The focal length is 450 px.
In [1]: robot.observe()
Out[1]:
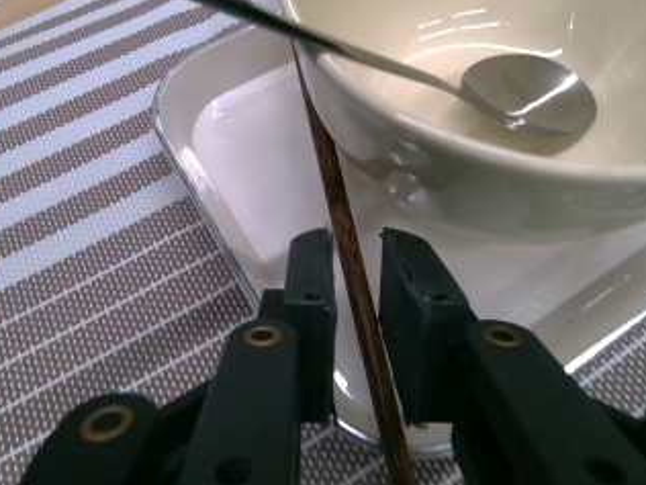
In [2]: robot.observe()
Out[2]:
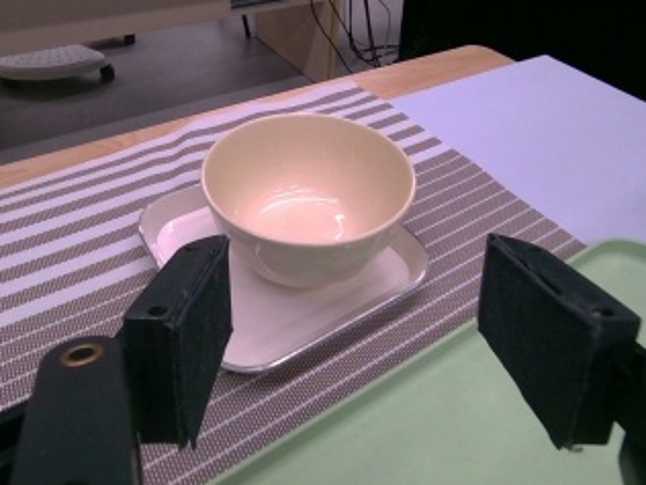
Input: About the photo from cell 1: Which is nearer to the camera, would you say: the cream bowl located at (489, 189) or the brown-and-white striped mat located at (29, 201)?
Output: The cream bowl, by the look of it.
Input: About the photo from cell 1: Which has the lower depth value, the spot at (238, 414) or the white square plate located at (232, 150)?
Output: The spot at (238, 414) is closer to the camera.
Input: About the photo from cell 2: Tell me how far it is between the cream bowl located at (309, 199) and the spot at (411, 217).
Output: I'd say 7.9 cm.
